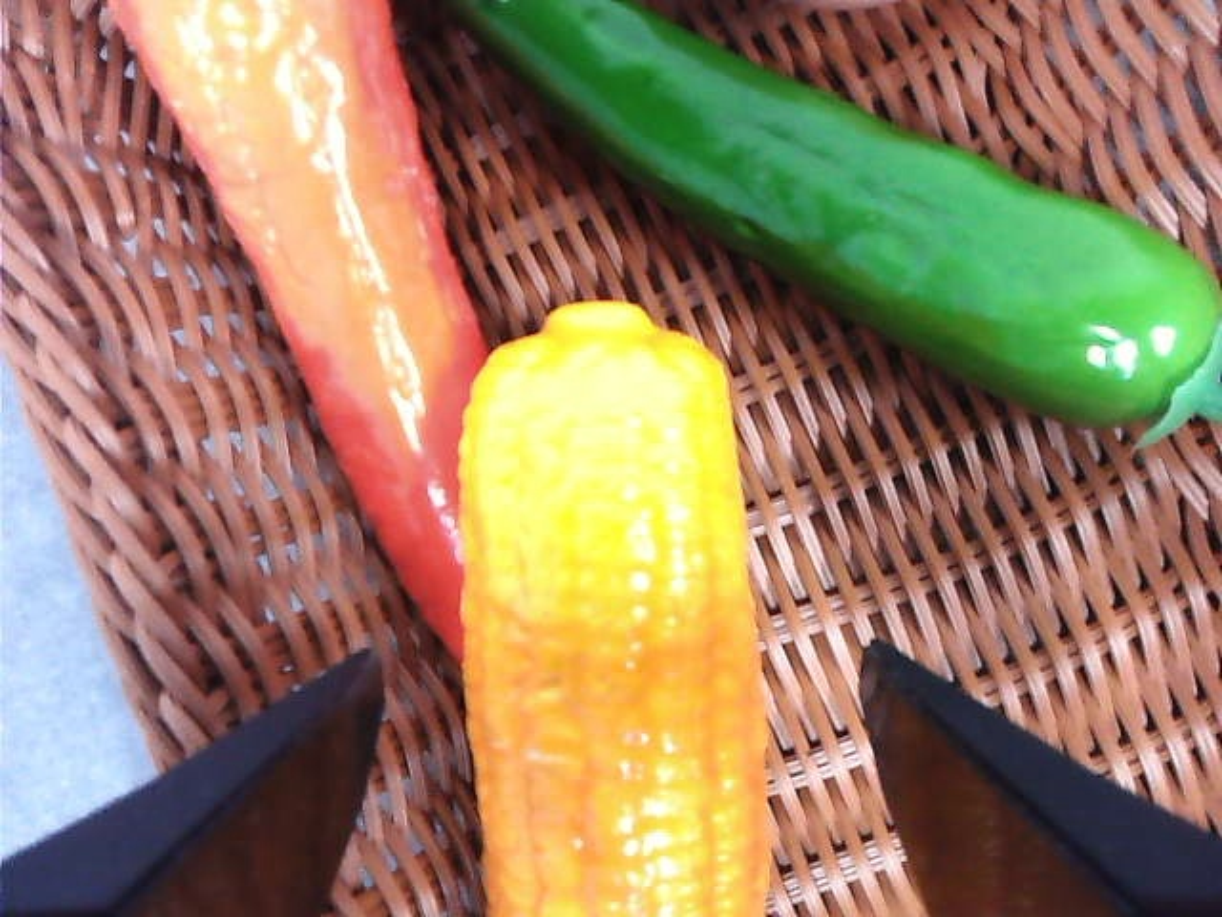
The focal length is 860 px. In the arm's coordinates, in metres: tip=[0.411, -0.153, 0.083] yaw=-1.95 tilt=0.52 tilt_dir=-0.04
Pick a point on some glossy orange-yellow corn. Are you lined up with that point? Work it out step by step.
Glossy orange-yellow corn: pixel (611, 631)
Where the gripper would land: (632, 668)
Error right in the picture ≈ -0.003 m
Error up in the picture ≈ 0.005 m
Picture right, in the arm's axes = (cos(yaw), sin(yaw)) = (cos(-1.95), sin(-1.95)) = (-0.370, -0.929)
Picture up, in the arm's axes = (-sin(yaw), cos(yaw)) = (0.929, -0.370)
Move = error right × picture right + error up × picture up = -0.003 × (-0.370, -0.929) + 0.005 × (0.929, -0.370) = (0.006, 0.001) m
Goal = tip + move = (0.411, -0.153) + (0.006, 0.001) = (0.417, -0.152) m
Distance to move = √(0.006² + 0.001²) = 0.006 m
Lined up (within 0.02 m)? 0.006 < 0.02, so yes
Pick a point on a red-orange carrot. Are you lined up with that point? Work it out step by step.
Red-orange carrot: pixel (335, 247)
Where the gripper would land: (632, 668)
Error right in the picture ≈ -0.047 m
Error up in the picture ≈ 0.065 m
Picture right, in the arm's axes = (cos(yaw), sin(yaw)) = (cos(-1.95), sin(-1.95)) = (-0.370, -0.929)
Picture up, in the arm's axes = (-sin(yaw), cos(yaw)) = (0.929, -0.370)
Move = error right × picture right + error up × picture up = -0.047 × (-0.370, -0.929) + 0.065 × (0.929, -0.370) = (0.078, 0.020) m
Goal = tip + move = (0.411, -0.153) + (0.078, 0.020) = (0.489, -0.133) m
Distance to move = √(0.078² + 0.020²) = 0.081 m
Lined up (within 0.02 m)? 0.081 ≥ 0.02, so no
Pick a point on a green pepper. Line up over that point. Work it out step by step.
Green pepper: pixel (860, 213)
Where the gripper would land: (632, 668)
Error right in the picture ≈ 0.035 m
Error up in the picture ≈ 0.070 m
Picture right, in the arm's axes = (cos(yaw), sin(yaw)) = (cos(-1.95), sin(-1.95)) = (-0.370, -0.929)
Picture up, in the arm's axes = (-sin(yaw), cos(yaw)) = (0.929, -0.370)
Move = error right × picture right + error up × picture up = 0.035 × (-0.370, -0.929) + 0.070 × (0.929, -0.370) = (0.052, -0.058) m
Goal = tip + move = (0.411, -0.153) + (0.052, -0.058) = (0.463, -0.211) m
Distance to move = √(0.052² + (-0.058)²) = 0.078 m
Already lined up (within 0.02 m)? 0.078 ≥ 0.02, so no
